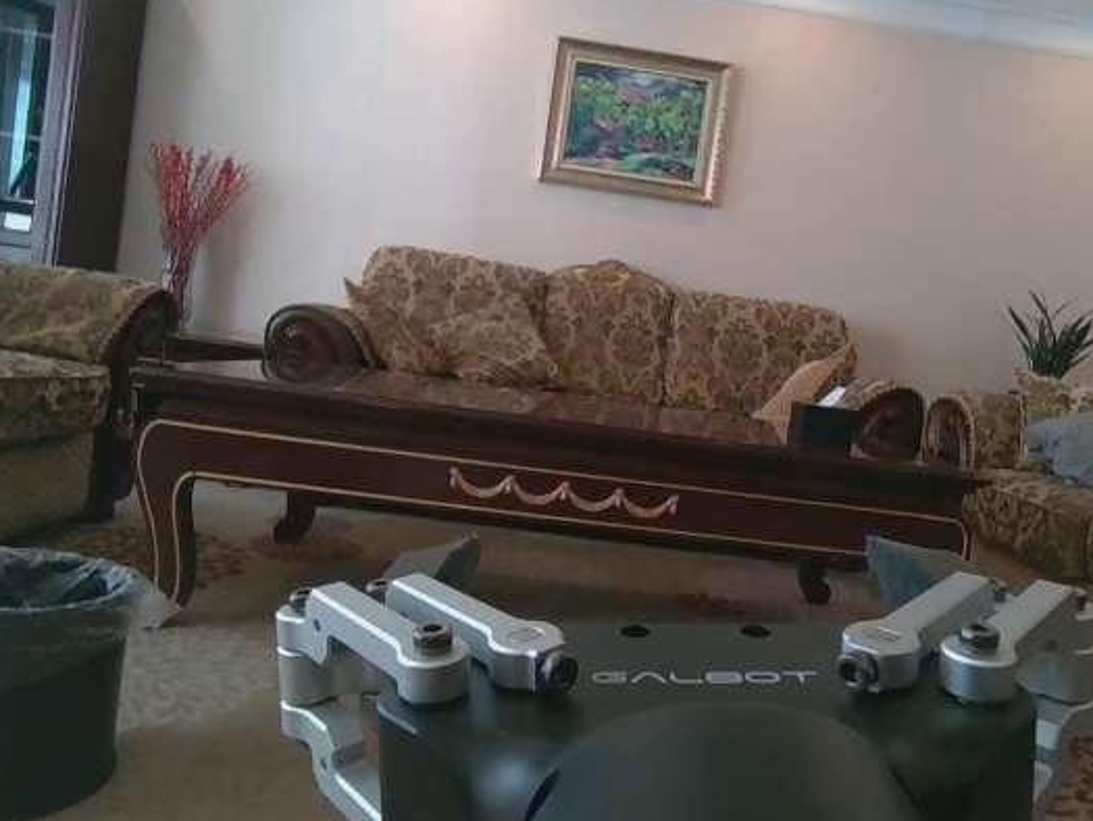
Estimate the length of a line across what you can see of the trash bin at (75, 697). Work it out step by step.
Physical span ≈ 31.3 cm
Endpoints: (75, 555), (75, 801)
Apparent span = 801 - 555 = 246 px
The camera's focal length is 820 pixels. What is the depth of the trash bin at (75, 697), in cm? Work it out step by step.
Distance from the camera = focal length · physical span / apparent span = 820 · 31.3 / 246 = 104.3 cm
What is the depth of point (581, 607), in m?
2.00
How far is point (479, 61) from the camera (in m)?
3.53
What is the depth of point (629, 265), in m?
3.59
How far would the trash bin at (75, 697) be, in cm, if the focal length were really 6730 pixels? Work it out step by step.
Distance from the camera = focal length · physical span / apparent span = 6730 · 31.3 / 246 = 856.3 cm
